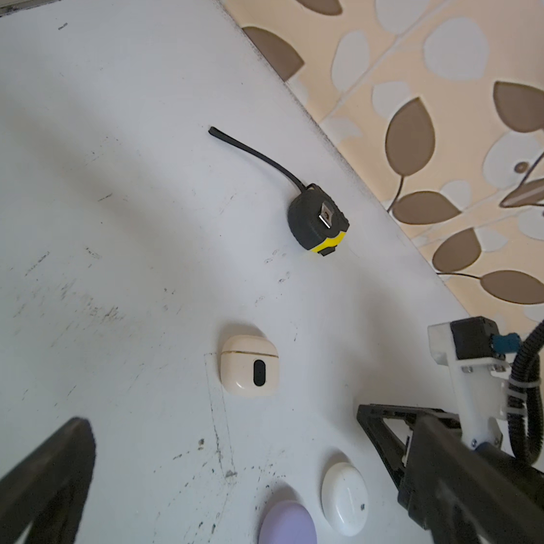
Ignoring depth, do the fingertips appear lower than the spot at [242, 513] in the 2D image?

No.

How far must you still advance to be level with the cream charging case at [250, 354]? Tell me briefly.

The cream charging case at [250, 354] is 13.7cm ahead.

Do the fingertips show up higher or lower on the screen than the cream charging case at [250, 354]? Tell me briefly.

In the image, the fingertips appear lower than the cream charging case at [250, 354].

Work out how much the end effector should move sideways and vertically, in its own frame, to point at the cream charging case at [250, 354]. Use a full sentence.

It's 0.3cm to the left and 10.0cm down in the gripper's frame.

